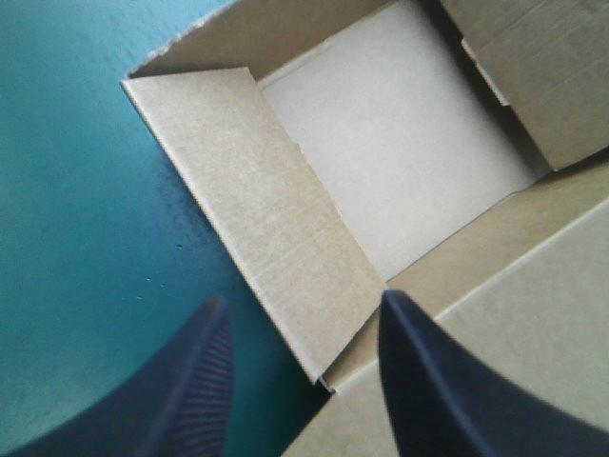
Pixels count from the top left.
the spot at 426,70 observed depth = 36.7 centimeters
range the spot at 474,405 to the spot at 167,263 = 29.1 centimeters
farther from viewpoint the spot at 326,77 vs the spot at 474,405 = the spot at 326,77
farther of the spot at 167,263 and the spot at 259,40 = the spot at 167,263
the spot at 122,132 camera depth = 34.6 centimeters
